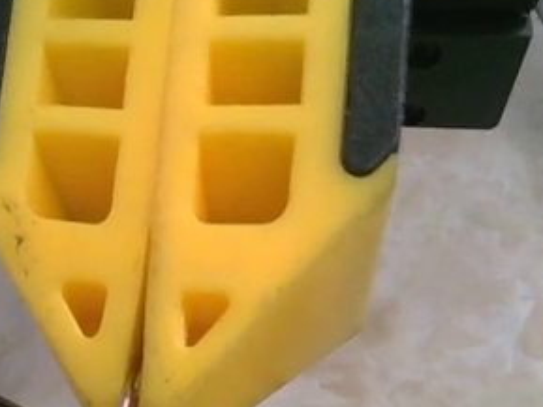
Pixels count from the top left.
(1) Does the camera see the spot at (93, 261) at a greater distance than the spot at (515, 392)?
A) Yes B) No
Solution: B) No
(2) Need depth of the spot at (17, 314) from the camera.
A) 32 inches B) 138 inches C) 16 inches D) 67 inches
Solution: C) 16 inches
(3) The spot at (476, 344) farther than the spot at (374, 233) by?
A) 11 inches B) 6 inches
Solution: A) 11 inches
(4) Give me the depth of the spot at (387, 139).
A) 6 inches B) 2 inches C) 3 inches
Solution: C) 3 inches
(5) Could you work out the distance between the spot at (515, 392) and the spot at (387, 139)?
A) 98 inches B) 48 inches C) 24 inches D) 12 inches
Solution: D) 12 inches
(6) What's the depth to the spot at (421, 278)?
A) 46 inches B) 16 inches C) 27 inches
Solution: B) 16 inches
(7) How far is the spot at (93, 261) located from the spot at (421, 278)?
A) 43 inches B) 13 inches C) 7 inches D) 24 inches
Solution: B) 13 inches
